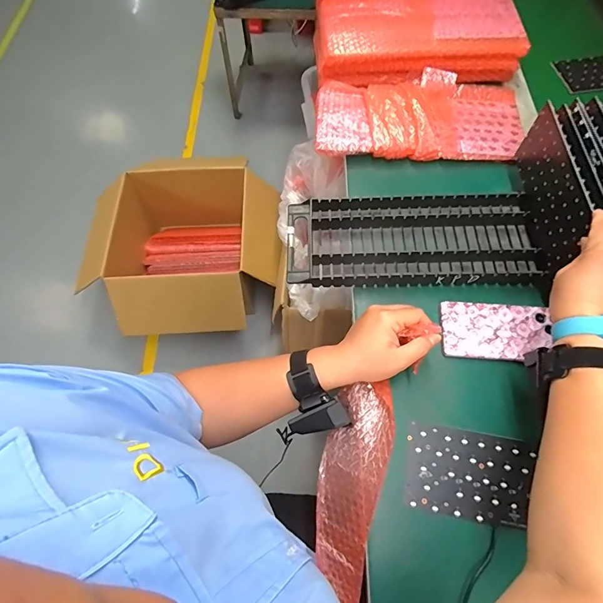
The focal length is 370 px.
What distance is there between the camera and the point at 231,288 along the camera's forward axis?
1.072m

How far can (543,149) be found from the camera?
494mm

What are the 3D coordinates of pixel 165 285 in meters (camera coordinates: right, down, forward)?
(-0.407, -0.048, 1.093)

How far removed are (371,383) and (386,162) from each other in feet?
1.253

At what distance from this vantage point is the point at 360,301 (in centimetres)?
52.5

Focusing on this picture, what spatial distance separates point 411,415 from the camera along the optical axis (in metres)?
0.460

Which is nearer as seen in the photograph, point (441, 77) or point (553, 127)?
point (553, 127)

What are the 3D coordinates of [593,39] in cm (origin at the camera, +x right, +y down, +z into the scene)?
(119.2, -106.7, 149.0)

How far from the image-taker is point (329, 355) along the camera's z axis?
0.443 metres

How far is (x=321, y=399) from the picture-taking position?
44.4cm

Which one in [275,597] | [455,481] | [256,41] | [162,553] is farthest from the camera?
[256,41]

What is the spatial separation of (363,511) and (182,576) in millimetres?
265

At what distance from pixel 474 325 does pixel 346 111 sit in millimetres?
415

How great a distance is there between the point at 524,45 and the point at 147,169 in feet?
3.607

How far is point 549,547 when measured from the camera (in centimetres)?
26.9

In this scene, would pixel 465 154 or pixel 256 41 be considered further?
pixel 256 41

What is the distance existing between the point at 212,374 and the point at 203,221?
41.84 inches

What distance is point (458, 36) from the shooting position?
62.6 cm

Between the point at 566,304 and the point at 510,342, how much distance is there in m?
0.118

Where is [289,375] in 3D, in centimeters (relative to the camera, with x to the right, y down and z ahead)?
(-1.4, 9.0, 44.2)

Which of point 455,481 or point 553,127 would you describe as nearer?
point 455,481

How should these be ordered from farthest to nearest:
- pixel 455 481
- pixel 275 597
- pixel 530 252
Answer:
pixel 530 252 → pixel 455 481 → pixel 275 597

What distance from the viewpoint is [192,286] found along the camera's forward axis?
1.089m
